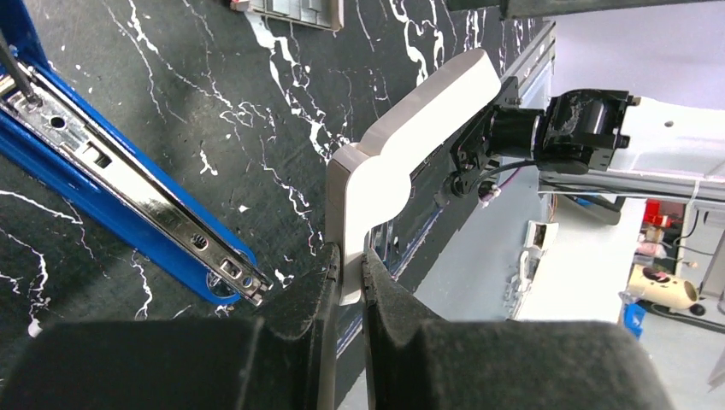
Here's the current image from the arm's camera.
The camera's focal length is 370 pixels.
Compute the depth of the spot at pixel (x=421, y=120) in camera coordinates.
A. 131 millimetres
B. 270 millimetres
A
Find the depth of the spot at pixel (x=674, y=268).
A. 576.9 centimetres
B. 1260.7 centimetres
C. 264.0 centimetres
C
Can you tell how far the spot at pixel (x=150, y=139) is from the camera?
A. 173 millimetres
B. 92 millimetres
A
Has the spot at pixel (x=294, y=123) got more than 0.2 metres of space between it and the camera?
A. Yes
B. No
A
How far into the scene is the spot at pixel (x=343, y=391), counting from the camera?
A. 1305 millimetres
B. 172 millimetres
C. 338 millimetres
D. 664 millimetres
C
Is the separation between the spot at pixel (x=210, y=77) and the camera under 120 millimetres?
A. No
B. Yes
A
